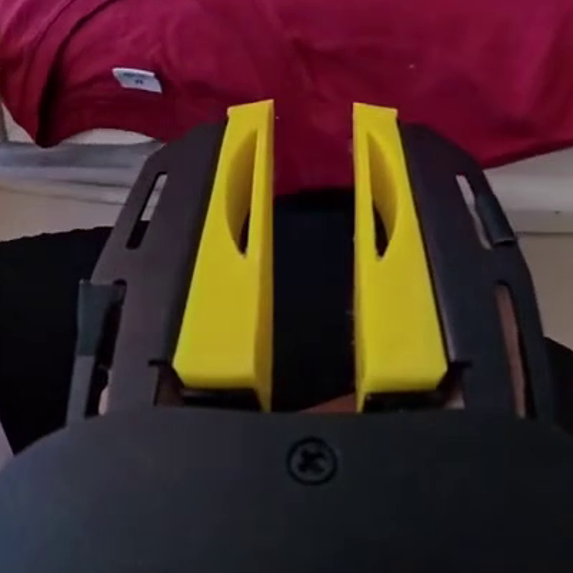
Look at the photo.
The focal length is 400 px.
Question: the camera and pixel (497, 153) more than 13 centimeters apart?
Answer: Yes.

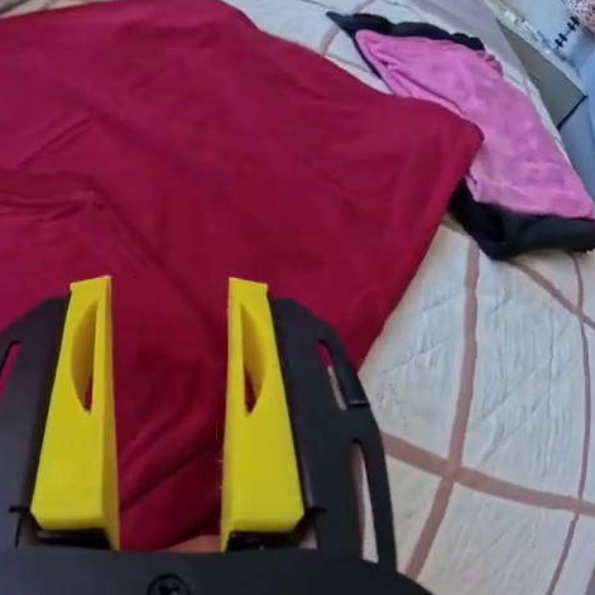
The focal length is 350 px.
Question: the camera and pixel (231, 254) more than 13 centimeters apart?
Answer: Yes.

